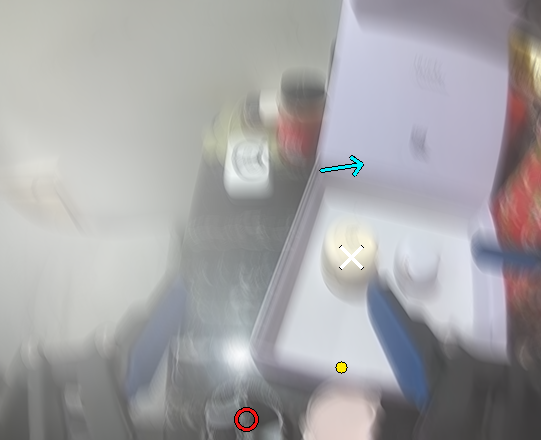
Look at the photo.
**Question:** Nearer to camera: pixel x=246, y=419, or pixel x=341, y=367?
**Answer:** Should be pixel x=246, y=419.

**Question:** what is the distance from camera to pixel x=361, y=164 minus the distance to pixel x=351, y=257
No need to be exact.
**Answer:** The gap is 6 cm.

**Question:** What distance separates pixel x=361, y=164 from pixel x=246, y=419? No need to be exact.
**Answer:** roughly 28 cm

